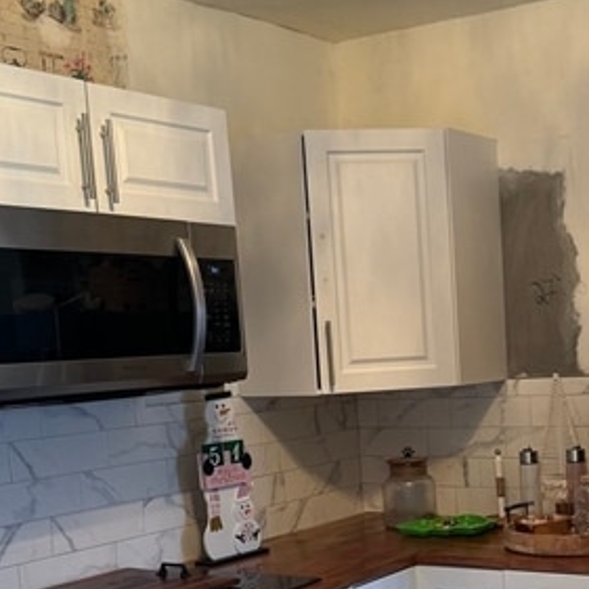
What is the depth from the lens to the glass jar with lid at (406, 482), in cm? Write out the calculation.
Edge pixels: (408, 447), (408, 521)
True size across the view: about 23.8 cm
Size in the image = 521 - 447 = 74 px
Focal length: about 1090 px
Distance from the camera = focal length * true size / size in the image = 1090 * 23.8 / 74 = 350.6 cm
